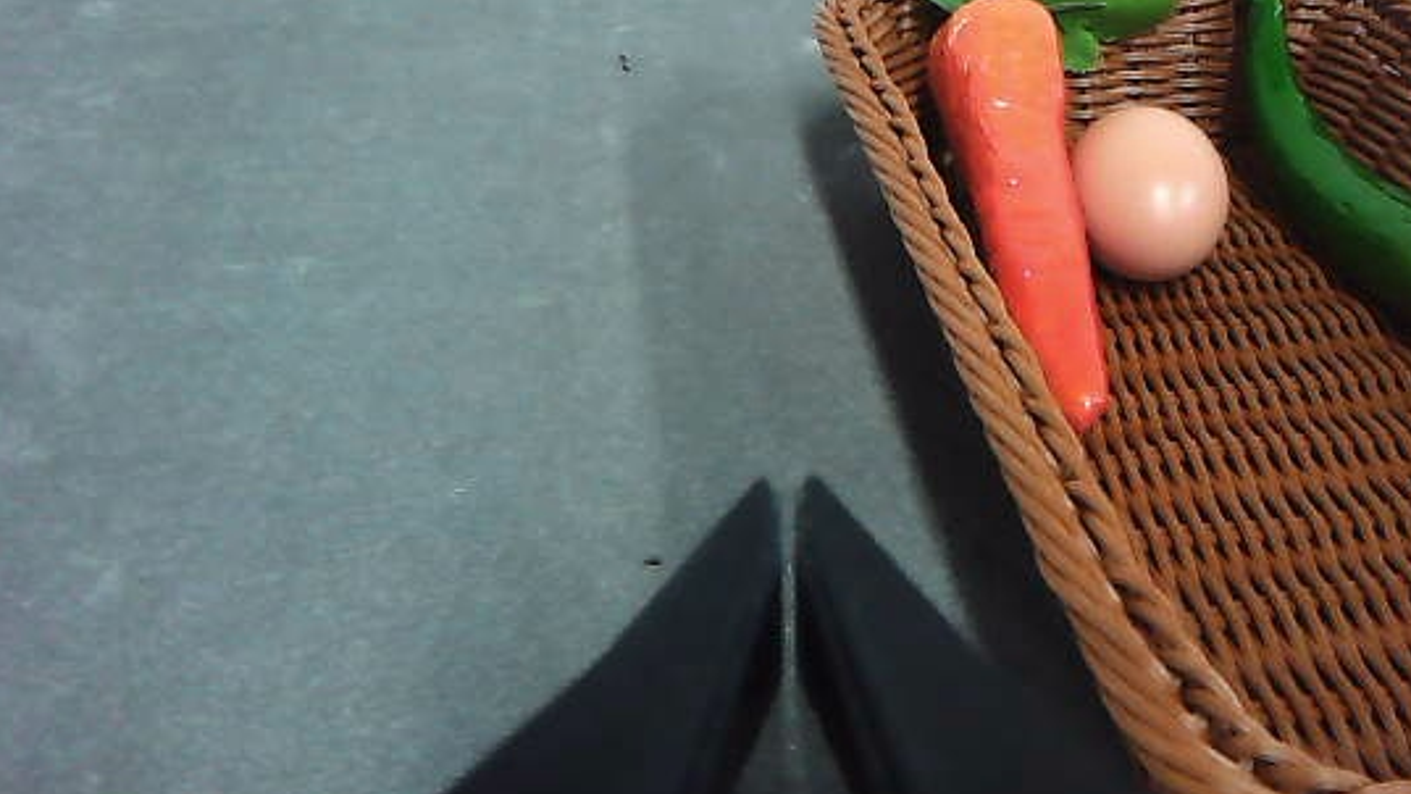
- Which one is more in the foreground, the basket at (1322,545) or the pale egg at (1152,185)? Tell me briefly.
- the basket
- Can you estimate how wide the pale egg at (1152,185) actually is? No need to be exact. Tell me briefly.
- roughly 0.04m
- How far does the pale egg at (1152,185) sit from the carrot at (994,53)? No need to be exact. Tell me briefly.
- Estimated: 0.06m.
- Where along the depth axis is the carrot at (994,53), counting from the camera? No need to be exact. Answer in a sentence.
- I'd estimate 0.34m.
